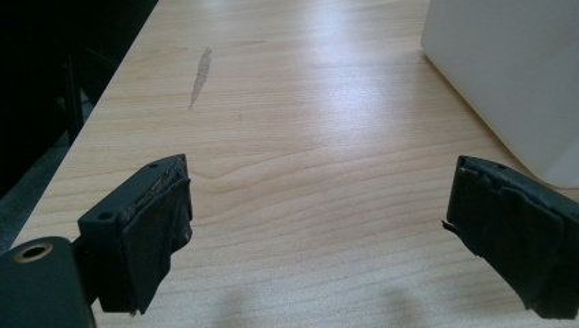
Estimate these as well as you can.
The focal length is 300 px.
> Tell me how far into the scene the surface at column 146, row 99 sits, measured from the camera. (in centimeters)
21.8 cm
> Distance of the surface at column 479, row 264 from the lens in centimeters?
12.2 cm
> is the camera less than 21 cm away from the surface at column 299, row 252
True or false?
true
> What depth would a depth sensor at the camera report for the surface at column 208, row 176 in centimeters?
16.2 cm
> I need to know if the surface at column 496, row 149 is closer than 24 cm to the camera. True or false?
true
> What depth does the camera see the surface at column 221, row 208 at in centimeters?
14.7 cm
